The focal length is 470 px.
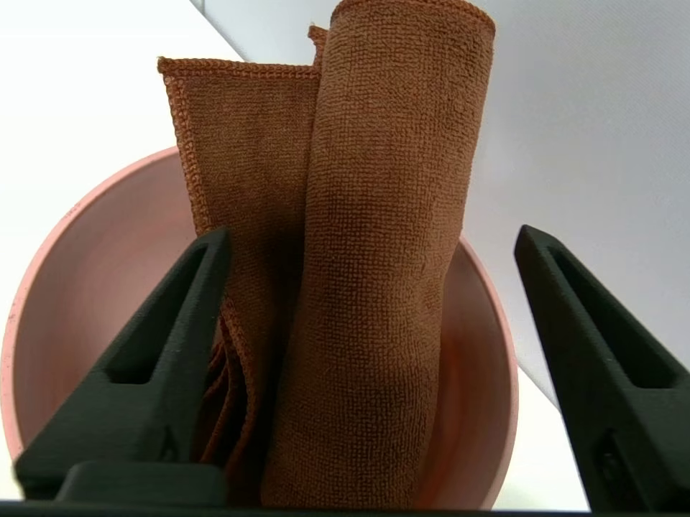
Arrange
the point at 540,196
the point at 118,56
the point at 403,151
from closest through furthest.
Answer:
1. the point at 403,151
2. the point at 540,196
3. the point at 118,56

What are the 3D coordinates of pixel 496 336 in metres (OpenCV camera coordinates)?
(0.050, 0.026, 0.157)

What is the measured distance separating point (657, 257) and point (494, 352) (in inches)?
2.94

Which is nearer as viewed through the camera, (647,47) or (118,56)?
(647,47)

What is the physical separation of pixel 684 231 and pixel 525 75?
0.079m

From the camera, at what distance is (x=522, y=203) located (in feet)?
0.679

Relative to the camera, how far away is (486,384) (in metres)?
0.156

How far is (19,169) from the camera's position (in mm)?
227

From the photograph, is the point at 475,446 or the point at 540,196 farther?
the point at 540,196

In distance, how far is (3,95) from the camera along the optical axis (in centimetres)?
24.5

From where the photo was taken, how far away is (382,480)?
12.6 centimetres

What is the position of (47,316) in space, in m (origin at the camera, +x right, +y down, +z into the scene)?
(-0.085, 0.017, 0.130)

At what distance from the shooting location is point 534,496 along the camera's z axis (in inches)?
8.74

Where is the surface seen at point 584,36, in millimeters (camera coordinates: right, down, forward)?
(80, -74, 158)

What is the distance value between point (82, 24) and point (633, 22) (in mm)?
303

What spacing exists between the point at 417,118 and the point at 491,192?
0.111 metres

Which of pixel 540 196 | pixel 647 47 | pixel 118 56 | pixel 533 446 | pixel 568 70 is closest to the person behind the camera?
pixel 647 47

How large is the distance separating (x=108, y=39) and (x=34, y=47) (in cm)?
4.3

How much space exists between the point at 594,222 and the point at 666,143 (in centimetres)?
4.0

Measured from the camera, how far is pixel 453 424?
0.158 m

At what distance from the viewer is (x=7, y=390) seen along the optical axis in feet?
0.361

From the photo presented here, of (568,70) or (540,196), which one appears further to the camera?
(540,196)

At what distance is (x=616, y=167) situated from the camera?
0.558 feet
